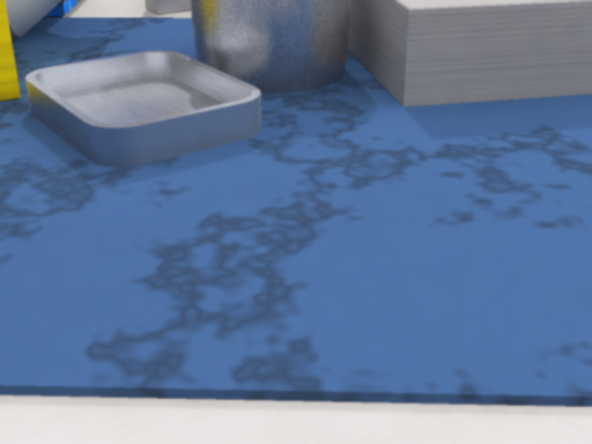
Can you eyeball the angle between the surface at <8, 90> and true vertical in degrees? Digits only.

0

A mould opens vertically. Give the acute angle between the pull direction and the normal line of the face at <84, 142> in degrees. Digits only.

90

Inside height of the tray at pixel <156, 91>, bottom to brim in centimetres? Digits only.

1.0

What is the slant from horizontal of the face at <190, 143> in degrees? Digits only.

90

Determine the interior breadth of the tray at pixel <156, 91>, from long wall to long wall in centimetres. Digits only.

5.4

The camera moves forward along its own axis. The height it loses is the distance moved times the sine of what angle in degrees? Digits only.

27

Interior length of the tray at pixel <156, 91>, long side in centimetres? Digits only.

7.0

